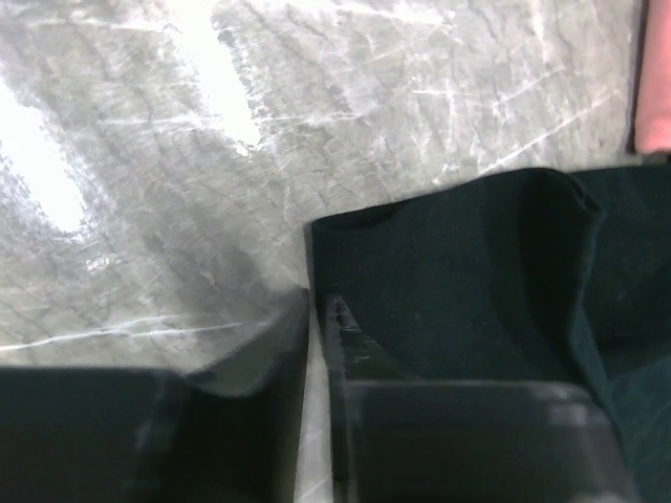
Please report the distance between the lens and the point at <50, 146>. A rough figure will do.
0.12 m

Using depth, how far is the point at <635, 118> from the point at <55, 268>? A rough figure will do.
0.24 m

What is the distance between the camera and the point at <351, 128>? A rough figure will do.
0.14 m

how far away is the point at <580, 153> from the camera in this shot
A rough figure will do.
0.18 m

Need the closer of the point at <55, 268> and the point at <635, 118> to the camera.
the point at <55, 268>

